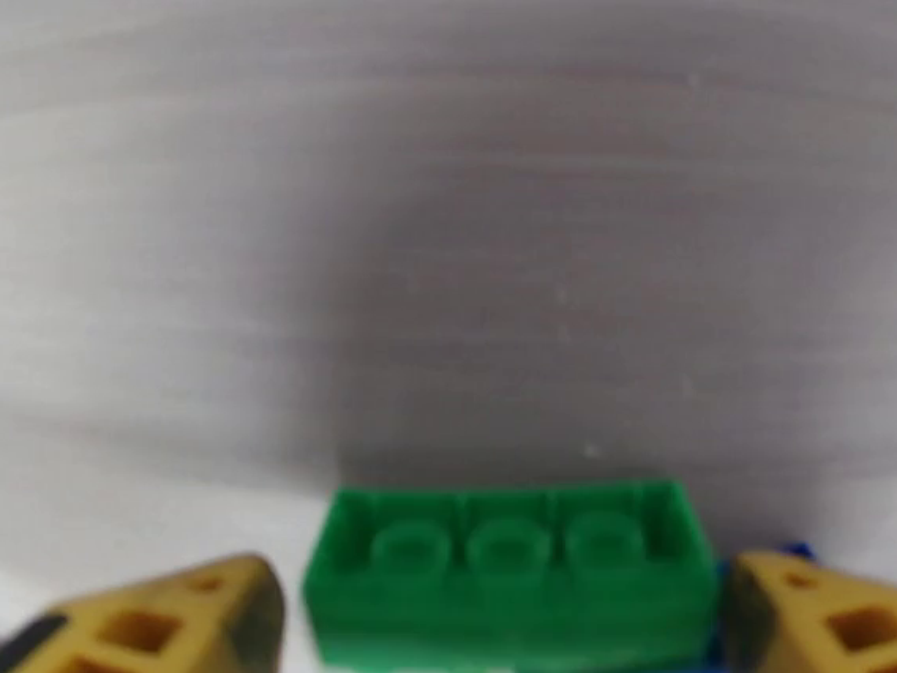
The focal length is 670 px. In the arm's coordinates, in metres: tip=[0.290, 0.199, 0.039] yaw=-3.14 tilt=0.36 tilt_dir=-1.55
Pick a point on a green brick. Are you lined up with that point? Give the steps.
Green brick: pixel (564, 583)
Where the gripper would land: (523, 594)
Error right in the picture ≈ 0.006 m
Error up in the picture ≈ 0.005 m
Picture right, in the arm's axes = (cos(yaw), sin(yaw)) = (cos(-3.14), sin(-3.14)) = (-1.000, -0.002)
Picture up, in the arm's axes = (-sin(yaw), cos(yaw)) = (0.002, -1.000)
Move = error right · picture right + error up · picture up = 0.006 · (-1.000, -0.002) + 0.005 · (0.002, -1.000) = (-0.006, -0.005) m
Goal = tip + move = (0.290, 0.199) + (-0.006, -0.005) = (0.284, 0.194) m
Length of the move = √((-0.006)² + (-0.005)²) = 0.008 m
Lined up (within 0.02 m)? 0.008 < 0.02, so yes
